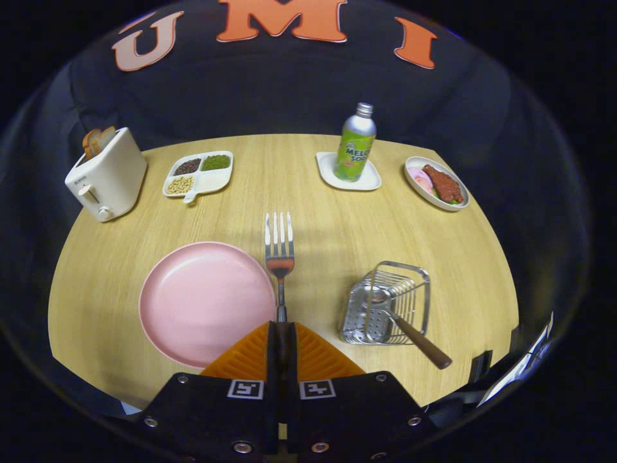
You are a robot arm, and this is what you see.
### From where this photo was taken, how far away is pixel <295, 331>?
119mm

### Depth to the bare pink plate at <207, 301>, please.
257mm

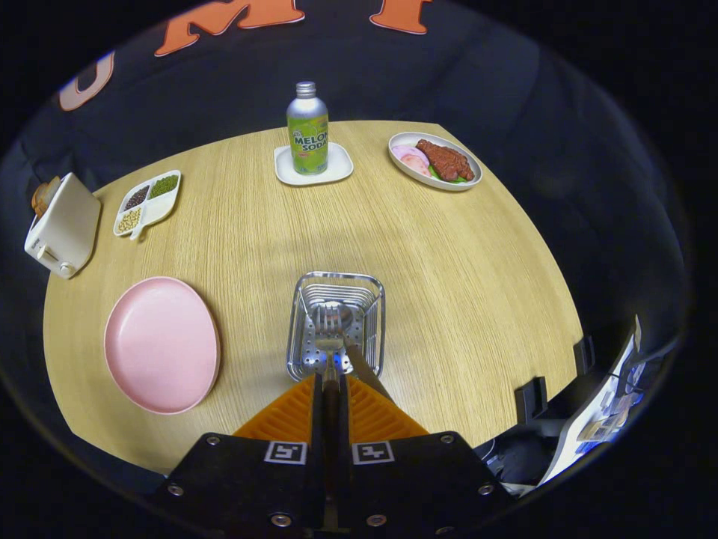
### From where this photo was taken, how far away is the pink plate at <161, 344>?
227mm

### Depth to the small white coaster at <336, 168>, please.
405mm

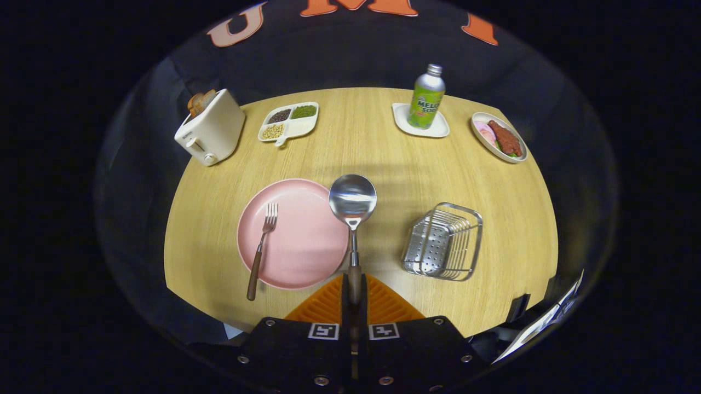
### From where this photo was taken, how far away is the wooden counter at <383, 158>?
351mm

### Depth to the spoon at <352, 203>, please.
166mm

